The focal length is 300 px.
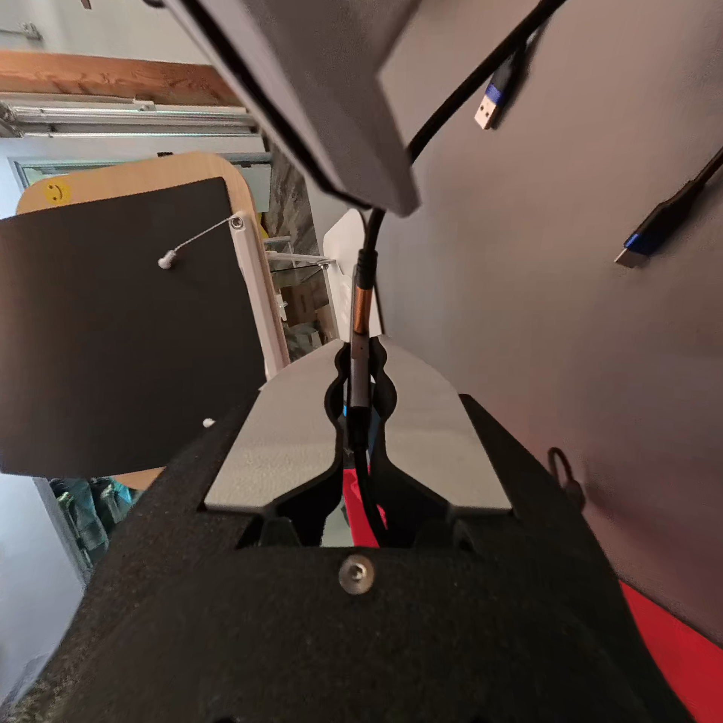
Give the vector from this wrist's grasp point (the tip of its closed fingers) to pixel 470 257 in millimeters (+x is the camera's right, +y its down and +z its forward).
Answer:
(79, -67, 74)

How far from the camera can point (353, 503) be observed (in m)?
0.317

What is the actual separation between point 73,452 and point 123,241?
25.8 centimetres

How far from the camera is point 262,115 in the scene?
0.318 ft

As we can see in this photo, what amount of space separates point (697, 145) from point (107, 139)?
453.3 centimetres

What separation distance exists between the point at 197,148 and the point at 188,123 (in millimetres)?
673

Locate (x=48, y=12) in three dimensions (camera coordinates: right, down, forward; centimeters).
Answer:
(-333.0, -371.1, 323.0)

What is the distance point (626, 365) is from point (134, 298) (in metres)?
0.407

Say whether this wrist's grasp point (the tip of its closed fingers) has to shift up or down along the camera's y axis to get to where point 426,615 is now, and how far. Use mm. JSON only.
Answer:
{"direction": "down", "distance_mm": 46}

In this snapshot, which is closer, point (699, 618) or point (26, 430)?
point (699, 618)

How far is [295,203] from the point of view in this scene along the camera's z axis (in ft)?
10.514

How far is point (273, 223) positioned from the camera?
15.010 ft

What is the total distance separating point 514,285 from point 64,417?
488mm

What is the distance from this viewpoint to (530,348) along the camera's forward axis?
0.191 metres

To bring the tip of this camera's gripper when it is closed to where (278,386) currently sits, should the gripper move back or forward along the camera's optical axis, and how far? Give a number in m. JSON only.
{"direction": "back", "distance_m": 0.047}

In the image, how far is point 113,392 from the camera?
340 mm

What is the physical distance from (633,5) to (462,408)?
167 mm

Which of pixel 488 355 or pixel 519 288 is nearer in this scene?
pixel 519 288

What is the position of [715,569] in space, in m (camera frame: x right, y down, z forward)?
(0.154, 0.091, 0.132)

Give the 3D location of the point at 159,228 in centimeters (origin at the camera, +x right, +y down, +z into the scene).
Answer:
(-20.2, -13.2, 30.3)

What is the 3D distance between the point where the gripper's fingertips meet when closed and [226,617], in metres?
0.111

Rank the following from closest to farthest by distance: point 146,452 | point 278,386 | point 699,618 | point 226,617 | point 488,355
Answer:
point 226,617
point 278,386
point 699,618
point 488,355
point 146,452

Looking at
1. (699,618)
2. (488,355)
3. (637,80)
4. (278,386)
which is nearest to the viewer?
(278,386)

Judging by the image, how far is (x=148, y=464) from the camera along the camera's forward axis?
35.2cm

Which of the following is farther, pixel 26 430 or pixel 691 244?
pixel 26 430

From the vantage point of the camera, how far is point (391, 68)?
0.810 feet

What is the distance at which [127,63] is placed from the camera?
2.033 m
